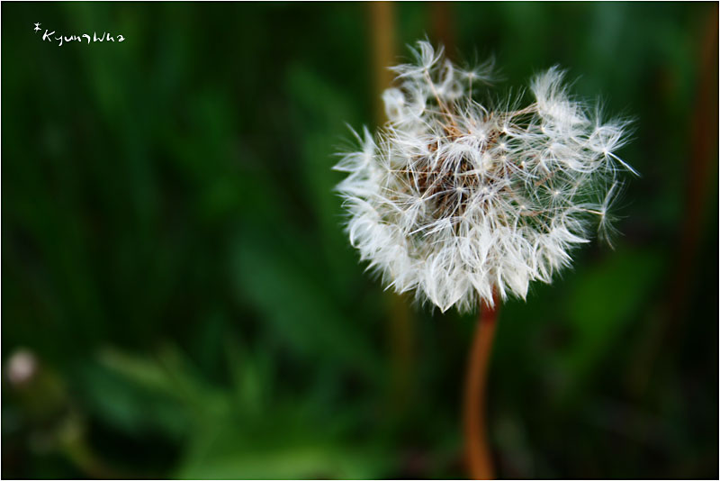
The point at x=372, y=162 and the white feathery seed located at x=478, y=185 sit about 18 millimetres from each other.
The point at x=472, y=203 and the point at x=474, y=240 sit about 5 millimetres from each other.
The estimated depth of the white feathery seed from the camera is 139 millimetres.
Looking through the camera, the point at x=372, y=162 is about 150 millimetres away.
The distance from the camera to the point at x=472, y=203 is 137 millimetres.
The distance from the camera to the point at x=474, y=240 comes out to 138 millimetres.
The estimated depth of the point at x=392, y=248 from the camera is 142 millimetres.
